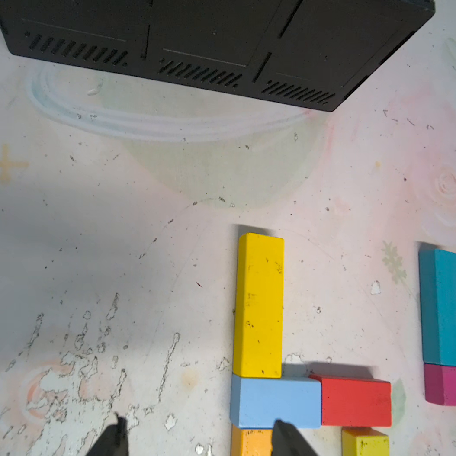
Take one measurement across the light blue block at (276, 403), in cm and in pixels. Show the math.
Physical span ≈ 6.3 cm
Endpoints: (231, 401), (321, 405)
Apparent span = √((321 - 231)² + (405 - 401)²) = 90 px
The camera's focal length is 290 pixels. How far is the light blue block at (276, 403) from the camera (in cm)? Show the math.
Depth = focal length · physical span / apparent span = 290 · 6.3 / 90 = 20.3 cm
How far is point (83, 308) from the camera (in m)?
0.179
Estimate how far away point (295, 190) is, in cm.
23.3
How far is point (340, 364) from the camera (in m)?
0.222
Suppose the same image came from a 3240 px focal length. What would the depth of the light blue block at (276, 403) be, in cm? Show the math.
Depth = focal length · physical span / apparent span = 3240 · 6.3 / 90 = 226.8 cm
